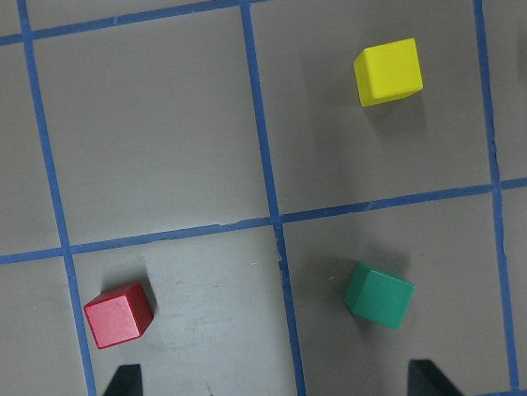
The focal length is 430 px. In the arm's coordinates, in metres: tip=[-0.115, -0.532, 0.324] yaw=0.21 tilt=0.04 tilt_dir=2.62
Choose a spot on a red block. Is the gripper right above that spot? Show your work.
Red block: at (119, 316)
Where the gripper would land: (258, 244)
Error right in the image ≈ -0.144 m
Error up in the image ≈ -0.067 m
Image right, in the arm's axes = (cos(yaw), sin(yaw)) = (cos(0.21), sin(0.21)) = (0.978, 0.208)
Image up, in the arm's axes = (-sin(yaw), cos(yaw)) = (-0.208, 0.978)
Move = error right × image right + error up × image up = -0.144 × (0.978, 0.208) + (-0.067) × (-0.208, 0.978) = (-0.127, -0.095) m
Target = tip + move = (-0.115, -0.532) + (-0.127, -0.095) = (-0.242, -0.627) m
Length of the move = √((-0.127)² + (-0.095)²) = 0.159 m
Lined up (within 0.02 m)? 0.159 ≥ 0.02, so no
